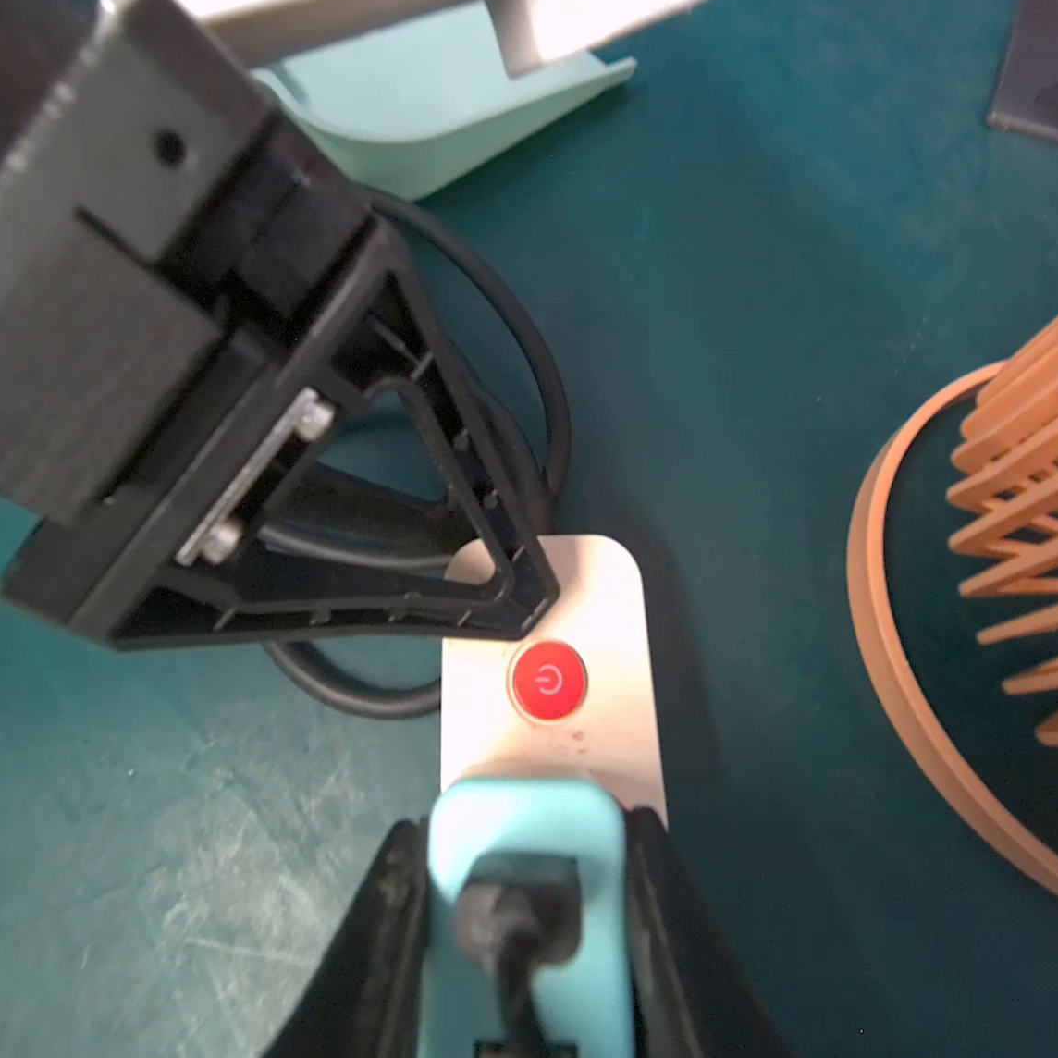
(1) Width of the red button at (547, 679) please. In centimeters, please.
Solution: About 1.7 centimeters.
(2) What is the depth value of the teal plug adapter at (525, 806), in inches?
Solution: About 3.3 inches.
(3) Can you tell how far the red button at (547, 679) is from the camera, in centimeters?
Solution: About 13.7 centimeters.
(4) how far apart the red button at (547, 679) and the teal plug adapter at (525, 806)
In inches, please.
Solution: About 2.2 inches.
